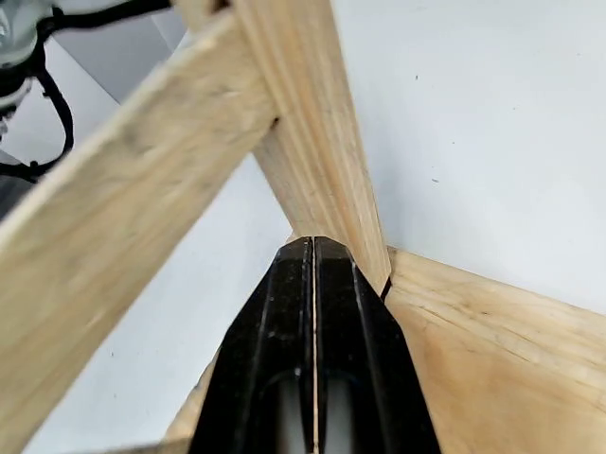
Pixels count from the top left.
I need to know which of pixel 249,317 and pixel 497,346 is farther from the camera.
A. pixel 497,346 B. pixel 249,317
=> A.
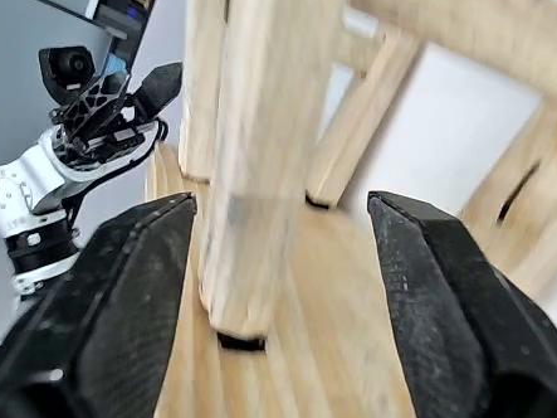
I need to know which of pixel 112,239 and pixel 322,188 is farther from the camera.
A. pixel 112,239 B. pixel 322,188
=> B.
